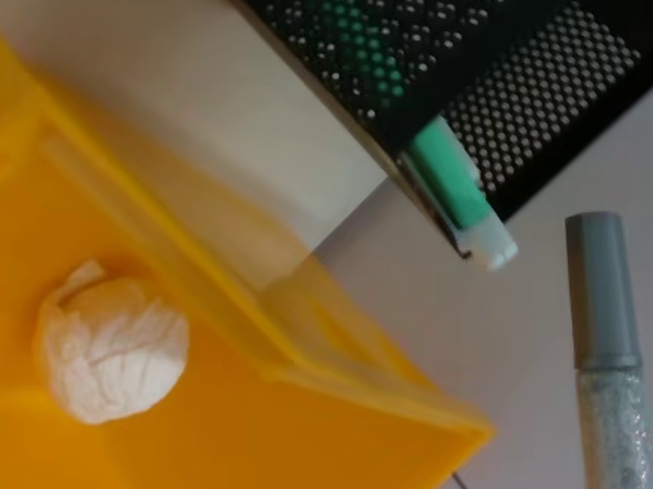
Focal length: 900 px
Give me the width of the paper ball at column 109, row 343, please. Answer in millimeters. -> 52 millimeters
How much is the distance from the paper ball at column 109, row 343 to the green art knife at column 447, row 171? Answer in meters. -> 0.147 meters
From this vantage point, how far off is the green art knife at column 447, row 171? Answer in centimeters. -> 21.6 centimeters
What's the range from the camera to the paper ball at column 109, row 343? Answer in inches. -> 11.7 inches
